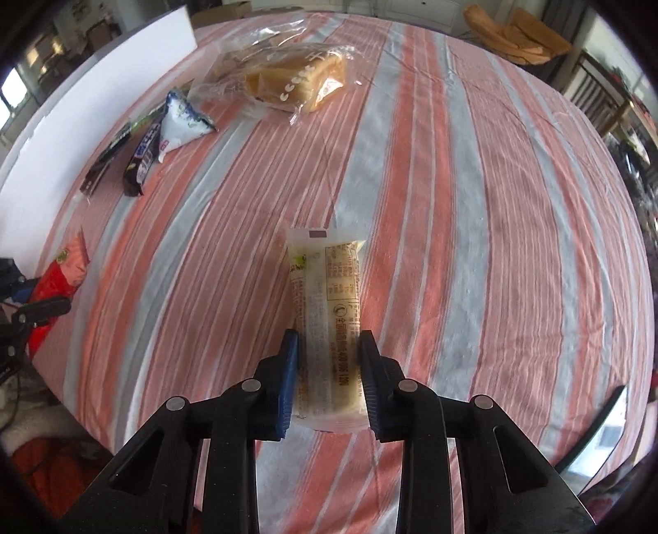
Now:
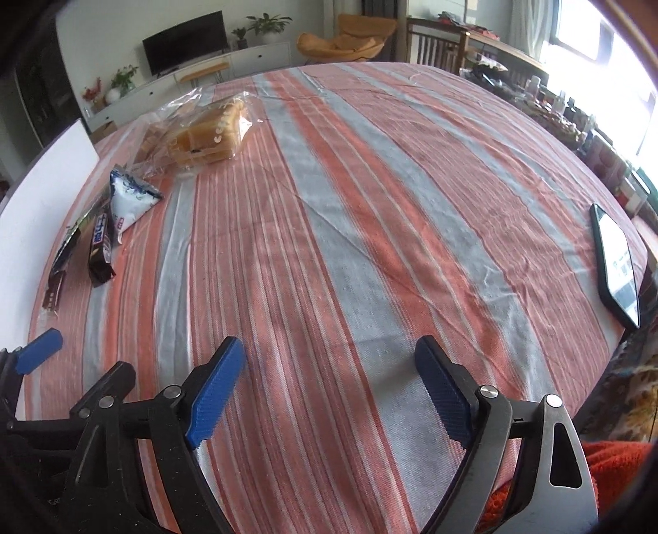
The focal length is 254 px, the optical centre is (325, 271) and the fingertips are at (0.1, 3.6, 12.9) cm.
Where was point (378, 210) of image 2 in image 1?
[401, 271]
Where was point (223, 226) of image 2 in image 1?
[246, 199]
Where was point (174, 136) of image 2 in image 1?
[247, 72]
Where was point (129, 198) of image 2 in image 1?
[180, 123]
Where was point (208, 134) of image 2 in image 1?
[281, 83]
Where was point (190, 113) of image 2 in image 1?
[283, 47]
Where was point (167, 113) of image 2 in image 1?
[255, 40]
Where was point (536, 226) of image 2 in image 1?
[549, 381]
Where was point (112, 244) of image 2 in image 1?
[153, 160]
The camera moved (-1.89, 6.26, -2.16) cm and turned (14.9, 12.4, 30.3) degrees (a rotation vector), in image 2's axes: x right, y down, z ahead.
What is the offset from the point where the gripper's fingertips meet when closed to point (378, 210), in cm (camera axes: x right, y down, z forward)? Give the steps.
In image 1: (401, 271)
Lens distortion: small
Corrected for the turn = (401, 271) rotated by (-14.9, -12.4, -30.3) degrees = (354, 310)
Shift in y = 310 - 210 = 100 px
Pixels from centre = 310 - 271 = 39 px
Depth = (focal length * move down - pixels from centre * move ahead) / shift = (254 * 6.26 - 39 * (-2.16)) / 100 = (1590.04 - (-84.24)) / 100 = 1674.28 / 100 = 16.7 cm
Right of the camera ~ 3.7 cm
Down from the camera ~ -4.1 cm
From the fingertips = (right, down, depth) - fingertips = (3.7, -4.1, 16.7) - (0.1, 3.6, 12.9) = (3.6, -7.7, 3.8) cm
Would the fingertips close on that exact spot? no
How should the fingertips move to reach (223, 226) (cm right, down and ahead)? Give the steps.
In image 1: (246, 199)
Lens distortion: small
Corrected for the turn = (246, 199) rotated by (-14.9, -12.4, -30.3) degrees = (173, 329)
Shift in y = 329 - 226 = 103 px
Pixels from centre = 329 - 271 = 58 px
Depth = (focal length * move down - pixels from centre * move ahead) / shift = (254 * 6.26 - 58 * (-2.16)) / 103 = (1590.04 - (-125.28)) / 103 = 1715.32 / 103 = 16.7 cm
Right of the camera ~ -7.2 cm
Down from the camera ~ -3.2 cm
From the fingertips = (right, down, depth) - fingertips = (-7.2, -3.2, 16.7) - (0.1, 3.6, 12.9) = (-7.3, -6.8, 3.8) cm
Would the fingertips close on that exact spot? no
